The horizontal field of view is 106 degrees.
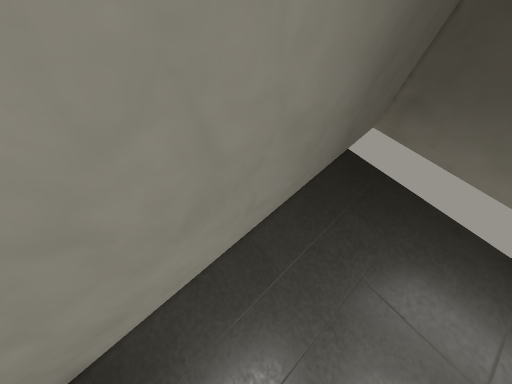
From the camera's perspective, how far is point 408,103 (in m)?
2.734

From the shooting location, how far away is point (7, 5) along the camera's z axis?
0.322 metres

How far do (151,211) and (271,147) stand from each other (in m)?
0.808

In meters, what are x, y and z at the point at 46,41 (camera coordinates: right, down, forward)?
(-0.408, -0.293, 0.373)

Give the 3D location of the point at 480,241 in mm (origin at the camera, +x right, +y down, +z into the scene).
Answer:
(2700, 595, 2309)

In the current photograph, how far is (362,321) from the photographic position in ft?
6.139

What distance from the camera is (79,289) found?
92.0 cm

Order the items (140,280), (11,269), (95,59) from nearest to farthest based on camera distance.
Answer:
(95,59), (11,269), (140,280)

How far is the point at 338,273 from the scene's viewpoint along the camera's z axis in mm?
2090

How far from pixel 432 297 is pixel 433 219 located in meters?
0.971

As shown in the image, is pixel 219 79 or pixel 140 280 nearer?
pixel 219 79

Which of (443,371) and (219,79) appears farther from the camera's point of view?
(443,371)

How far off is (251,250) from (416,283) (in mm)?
1803

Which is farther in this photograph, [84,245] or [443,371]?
[443,371]

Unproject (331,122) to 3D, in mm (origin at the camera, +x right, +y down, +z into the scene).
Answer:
(688, -633, 1750)

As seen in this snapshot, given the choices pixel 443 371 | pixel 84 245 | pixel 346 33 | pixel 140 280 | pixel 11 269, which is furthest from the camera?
pixel 443 371

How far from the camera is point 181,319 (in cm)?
184.8

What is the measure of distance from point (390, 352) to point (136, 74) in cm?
266.5

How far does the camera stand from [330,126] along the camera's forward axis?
70.96 inches

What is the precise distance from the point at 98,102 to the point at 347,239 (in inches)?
97.10

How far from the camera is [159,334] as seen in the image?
1.786 metres

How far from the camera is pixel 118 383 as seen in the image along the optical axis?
5.288ft

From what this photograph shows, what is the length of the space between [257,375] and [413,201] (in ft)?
8.900
